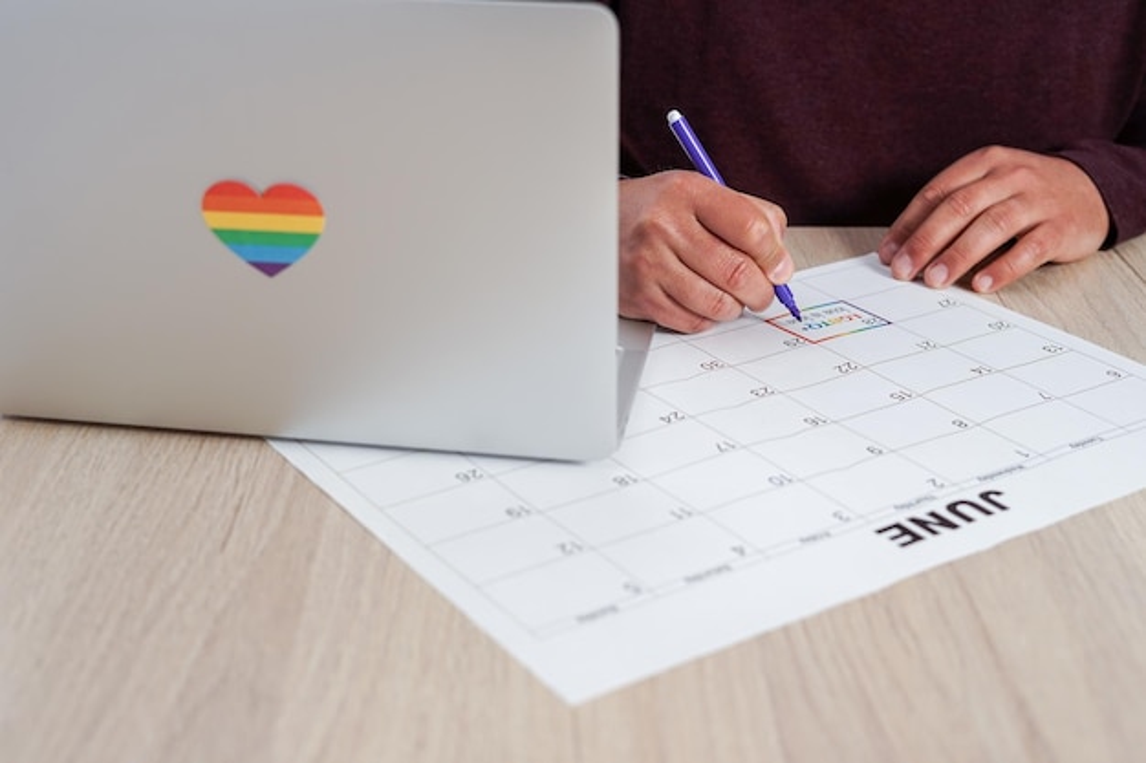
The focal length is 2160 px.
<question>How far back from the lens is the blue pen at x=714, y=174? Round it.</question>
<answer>47 inches.</answer>
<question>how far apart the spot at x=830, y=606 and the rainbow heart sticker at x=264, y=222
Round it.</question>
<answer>12 inches.</answer>
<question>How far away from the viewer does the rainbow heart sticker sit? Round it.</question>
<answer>38 inches.</answer>
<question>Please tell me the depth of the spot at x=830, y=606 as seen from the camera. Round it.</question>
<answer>36 inches.</answer>
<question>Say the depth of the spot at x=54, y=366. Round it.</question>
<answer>40 inches.</answer>
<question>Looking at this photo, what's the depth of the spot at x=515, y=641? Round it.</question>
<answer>35 inches.</answer>
